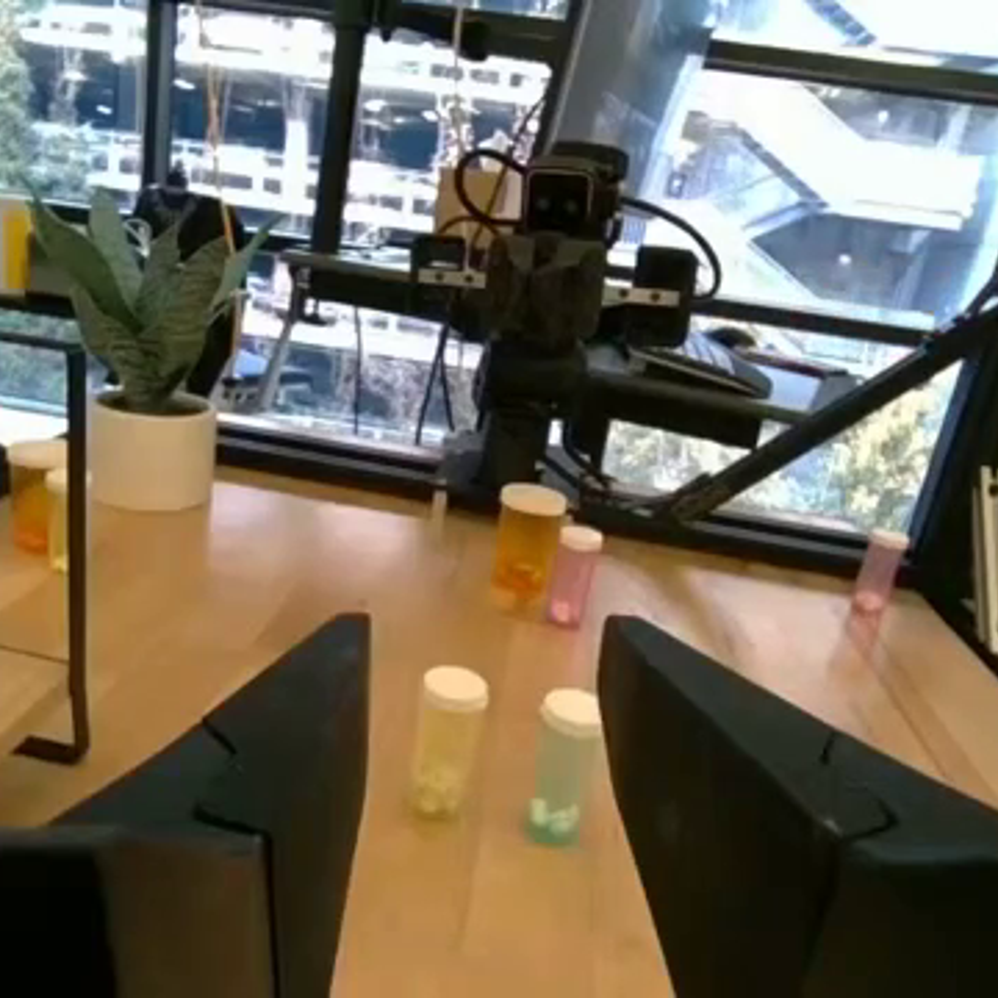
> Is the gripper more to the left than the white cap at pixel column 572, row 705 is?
yes
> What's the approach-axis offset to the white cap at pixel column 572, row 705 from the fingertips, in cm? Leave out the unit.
22.2
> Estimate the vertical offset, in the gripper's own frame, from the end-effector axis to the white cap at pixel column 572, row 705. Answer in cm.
down 14.7
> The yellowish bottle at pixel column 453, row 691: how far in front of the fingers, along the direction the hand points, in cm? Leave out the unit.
22.3
